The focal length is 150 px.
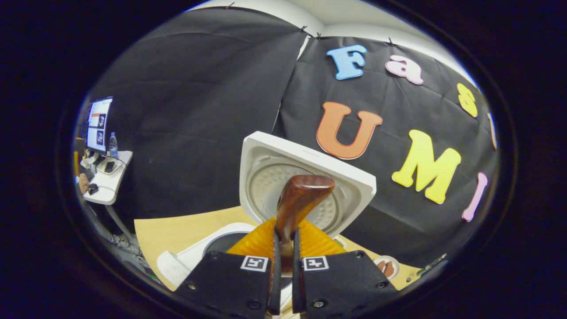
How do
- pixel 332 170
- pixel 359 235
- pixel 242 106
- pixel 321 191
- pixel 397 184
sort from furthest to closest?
pixel 242 106 > pixel 359 235 > pixel 397 184 > pixel 332 170 > pixel 321 191

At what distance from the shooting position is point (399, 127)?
0.486 m

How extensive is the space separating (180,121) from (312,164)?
980 millimetres

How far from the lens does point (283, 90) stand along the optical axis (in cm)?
69.5

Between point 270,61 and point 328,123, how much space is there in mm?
579

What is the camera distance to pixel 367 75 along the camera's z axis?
53.9 centimetres

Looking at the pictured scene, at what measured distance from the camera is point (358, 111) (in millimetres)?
598

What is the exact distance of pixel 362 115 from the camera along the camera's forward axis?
1.933 ft

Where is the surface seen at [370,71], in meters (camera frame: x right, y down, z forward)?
(0.489, -0.582, 0.527)

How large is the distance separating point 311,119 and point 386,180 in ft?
1.675

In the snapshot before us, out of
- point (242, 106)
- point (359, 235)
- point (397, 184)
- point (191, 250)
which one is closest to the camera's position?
point (191, 250)

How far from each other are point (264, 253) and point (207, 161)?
91.4cm

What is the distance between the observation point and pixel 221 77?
0.726m

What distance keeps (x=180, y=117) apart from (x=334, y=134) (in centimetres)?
97.3

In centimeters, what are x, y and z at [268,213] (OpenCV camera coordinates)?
(-2.6, 10.1, 23.3)

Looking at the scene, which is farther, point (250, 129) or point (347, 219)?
point (250, 129)

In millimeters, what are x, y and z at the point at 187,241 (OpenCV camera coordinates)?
(-293, 272, 287)

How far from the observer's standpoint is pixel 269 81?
697 millimetres

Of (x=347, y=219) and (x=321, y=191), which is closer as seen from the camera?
(x=321, y=191)

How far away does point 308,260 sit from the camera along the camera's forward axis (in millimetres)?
63

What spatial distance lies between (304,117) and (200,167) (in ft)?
2.488

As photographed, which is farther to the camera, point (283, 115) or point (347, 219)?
point (283, 115)

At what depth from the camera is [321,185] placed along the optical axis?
83mm
